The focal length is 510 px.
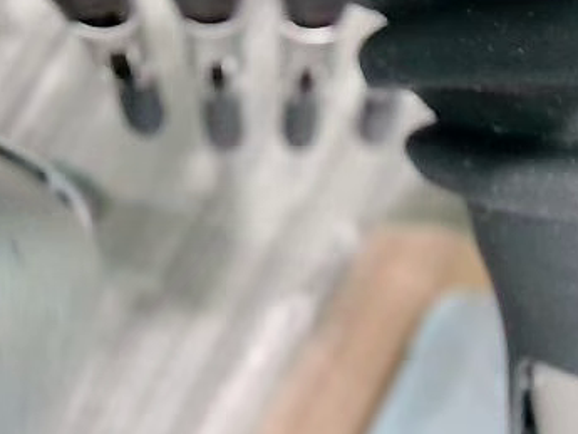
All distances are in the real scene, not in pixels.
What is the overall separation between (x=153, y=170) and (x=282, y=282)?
0.629 ft

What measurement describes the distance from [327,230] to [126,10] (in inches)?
19.34

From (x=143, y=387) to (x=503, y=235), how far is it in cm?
53.3

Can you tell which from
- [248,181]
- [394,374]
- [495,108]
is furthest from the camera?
[248,181]

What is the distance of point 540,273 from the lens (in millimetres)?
71

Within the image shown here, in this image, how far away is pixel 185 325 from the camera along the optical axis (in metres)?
0.55

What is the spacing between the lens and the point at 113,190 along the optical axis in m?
0.52

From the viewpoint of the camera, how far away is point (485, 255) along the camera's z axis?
7.9 cm

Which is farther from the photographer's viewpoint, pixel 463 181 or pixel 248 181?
pixel 248 181

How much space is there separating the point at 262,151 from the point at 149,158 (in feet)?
0.40

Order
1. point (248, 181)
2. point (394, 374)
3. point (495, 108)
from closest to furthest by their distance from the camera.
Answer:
point (495, 108)
point (394, 374)
point (248, 181)

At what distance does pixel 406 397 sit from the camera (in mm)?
434

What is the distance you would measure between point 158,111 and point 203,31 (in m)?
0.05

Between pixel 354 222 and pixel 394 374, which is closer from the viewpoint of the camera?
pixel 394 374

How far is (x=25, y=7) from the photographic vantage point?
488 mm

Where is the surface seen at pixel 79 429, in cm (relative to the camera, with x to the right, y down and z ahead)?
(-22.1, 22.6, 51.6)

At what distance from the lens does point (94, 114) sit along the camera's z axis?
51.0cm

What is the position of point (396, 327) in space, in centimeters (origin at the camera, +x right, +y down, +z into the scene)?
(10.2, 10.5, 48.8)

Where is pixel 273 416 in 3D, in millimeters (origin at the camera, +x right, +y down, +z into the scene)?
(-16, 228, 574)

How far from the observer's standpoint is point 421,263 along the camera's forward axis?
506 millimetres

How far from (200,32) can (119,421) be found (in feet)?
1.67

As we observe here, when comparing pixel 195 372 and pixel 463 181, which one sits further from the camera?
pixel 195 372

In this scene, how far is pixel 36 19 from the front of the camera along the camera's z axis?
491 mm
